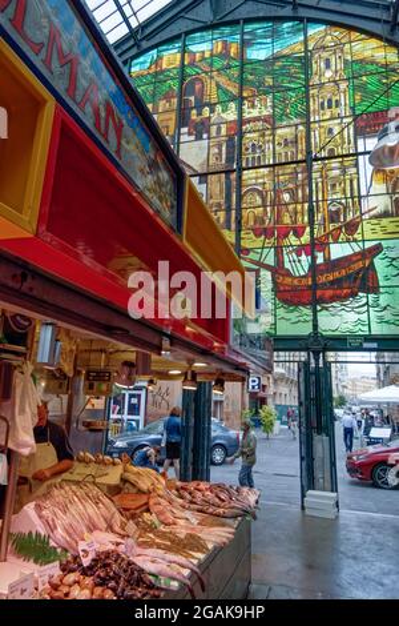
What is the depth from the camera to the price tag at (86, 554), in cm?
241.8
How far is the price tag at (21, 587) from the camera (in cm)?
202.0
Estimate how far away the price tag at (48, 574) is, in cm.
222.5
